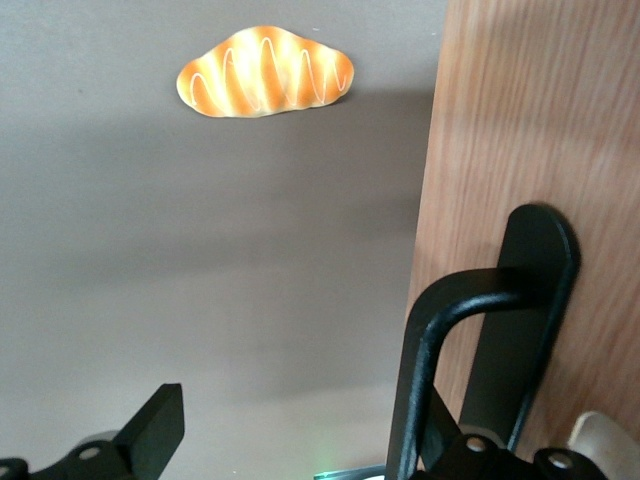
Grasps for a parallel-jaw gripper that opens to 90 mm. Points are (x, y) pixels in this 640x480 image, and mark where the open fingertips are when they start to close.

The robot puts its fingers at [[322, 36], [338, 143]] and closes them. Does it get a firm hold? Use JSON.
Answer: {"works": false, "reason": "off_balance"}

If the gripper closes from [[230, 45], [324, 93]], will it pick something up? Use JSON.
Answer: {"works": false, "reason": "too_narrow"}

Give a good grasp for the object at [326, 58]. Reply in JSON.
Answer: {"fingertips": [[255, 10], [276, 125]]}

